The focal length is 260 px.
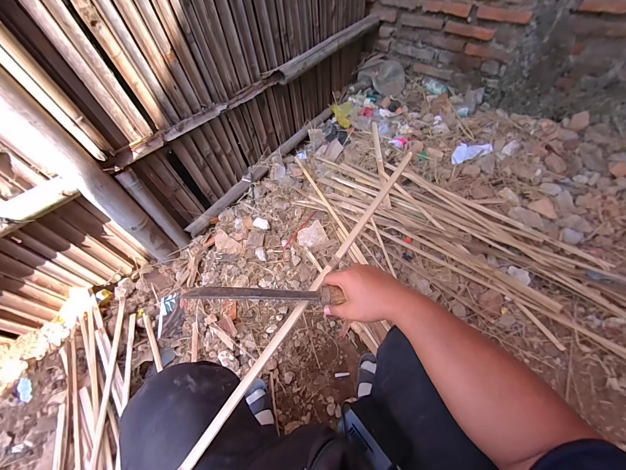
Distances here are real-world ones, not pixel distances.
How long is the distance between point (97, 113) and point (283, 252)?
64.0 cm

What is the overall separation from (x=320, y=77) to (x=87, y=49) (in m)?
0.946

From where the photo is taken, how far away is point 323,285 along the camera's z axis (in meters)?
0.433

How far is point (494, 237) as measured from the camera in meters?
0.880

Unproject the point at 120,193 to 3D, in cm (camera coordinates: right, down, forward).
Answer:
(-52.6, -11.3, 72.0)

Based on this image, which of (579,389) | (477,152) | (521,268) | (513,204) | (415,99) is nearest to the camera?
(579,389)

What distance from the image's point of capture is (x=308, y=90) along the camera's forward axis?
1.239 meters

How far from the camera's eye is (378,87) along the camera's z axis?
1.372 metres

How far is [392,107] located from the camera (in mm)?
1372

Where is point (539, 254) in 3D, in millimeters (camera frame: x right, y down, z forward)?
(714, 61, 831)

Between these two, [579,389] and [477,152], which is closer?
[579,389]

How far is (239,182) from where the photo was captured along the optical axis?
1.066 metres

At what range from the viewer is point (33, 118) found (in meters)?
0.526

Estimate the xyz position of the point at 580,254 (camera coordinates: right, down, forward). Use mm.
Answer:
(835, 59, 824)

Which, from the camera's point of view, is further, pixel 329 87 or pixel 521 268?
pixel 329 87

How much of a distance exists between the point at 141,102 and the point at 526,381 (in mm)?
972

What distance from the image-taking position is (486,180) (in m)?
1.058

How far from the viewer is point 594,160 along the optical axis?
1038 mm

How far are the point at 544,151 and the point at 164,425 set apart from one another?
151.7cm

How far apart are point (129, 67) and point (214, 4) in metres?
0.301

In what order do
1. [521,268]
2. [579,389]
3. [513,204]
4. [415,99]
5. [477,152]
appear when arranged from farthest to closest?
1. [415,99]
2. [477,152]
3. [513,204]
4. [521,268]
5. [579,389]

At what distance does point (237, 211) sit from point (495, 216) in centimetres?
94.6

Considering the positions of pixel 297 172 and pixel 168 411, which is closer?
pixel 168 411
